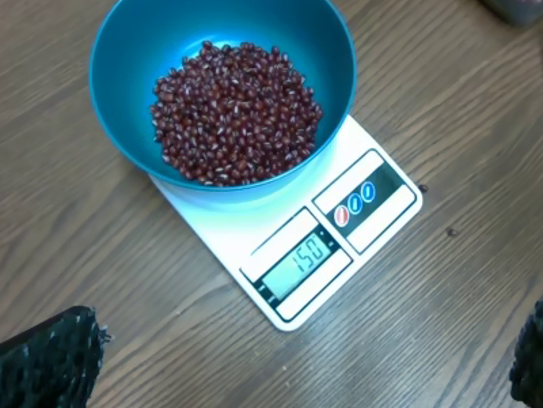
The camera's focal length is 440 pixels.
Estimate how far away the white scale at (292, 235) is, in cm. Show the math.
True size: about 15.1 cm
Edges: (218, 259), (364, 131)
Size in pixels = sqrt((364 - 218)^2 + (259 - 131)^2) = 194 px
Distance = focal length * true size / size in pixels = 440 * 15.1 / 194 = 34.2 cm
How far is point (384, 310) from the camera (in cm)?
33.7
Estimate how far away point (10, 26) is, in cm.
38.9
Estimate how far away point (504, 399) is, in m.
0.324
